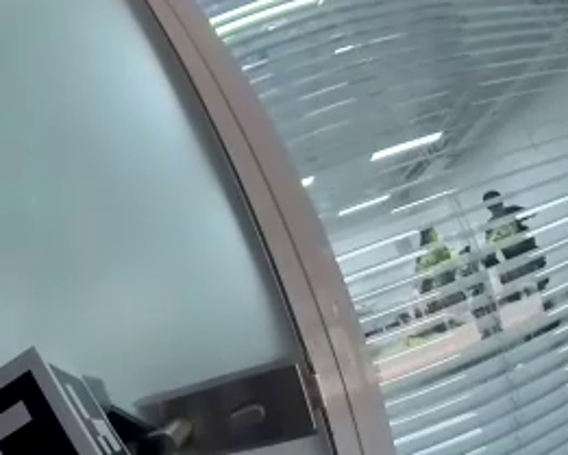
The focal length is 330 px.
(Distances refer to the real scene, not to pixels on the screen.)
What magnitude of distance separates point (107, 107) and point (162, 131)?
91mm

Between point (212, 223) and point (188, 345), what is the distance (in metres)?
0.134

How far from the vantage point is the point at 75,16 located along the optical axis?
44.5 centimetres

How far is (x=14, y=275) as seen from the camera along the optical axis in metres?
0.324

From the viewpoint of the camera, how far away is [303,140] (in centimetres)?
38.4

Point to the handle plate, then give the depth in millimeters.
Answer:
(231, 403), 248 millimeters

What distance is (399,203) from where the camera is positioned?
372 mm

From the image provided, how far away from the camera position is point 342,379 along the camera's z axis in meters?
0.296

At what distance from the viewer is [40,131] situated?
382mm

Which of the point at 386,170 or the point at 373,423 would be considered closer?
the point at 373,423

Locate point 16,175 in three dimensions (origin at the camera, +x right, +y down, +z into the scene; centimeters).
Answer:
(-35.4, -9.5, 36.3)

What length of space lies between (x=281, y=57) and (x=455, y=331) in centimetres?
36.3

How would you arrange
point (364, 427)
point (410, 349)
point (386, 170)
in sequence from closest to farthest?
point (364, 427) < point (410, 349) < point (386, 170)

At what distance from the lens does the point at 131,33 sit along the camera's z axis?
0.430m

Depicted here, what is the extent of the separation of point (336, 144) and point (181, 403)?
0.313m

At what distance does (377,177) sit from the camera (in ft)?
1.240

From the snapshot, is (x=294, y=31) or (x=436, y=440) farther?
(x=294, y=31)

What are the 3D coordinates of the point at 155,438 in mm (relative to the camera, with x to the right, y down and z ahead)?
(-90, 161, 203)
